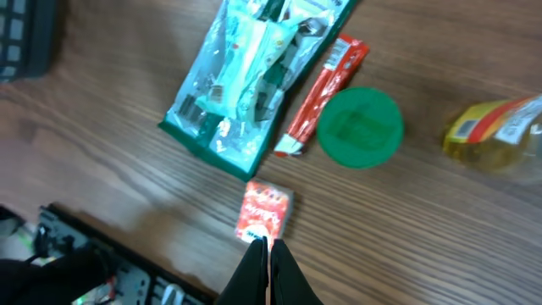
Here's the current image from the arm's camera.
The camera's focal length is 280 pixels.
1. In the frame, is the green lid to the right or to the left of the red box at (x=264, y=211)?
right
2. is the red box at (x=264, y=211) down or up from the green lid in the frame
down
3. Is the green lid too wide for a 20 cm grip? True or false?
false
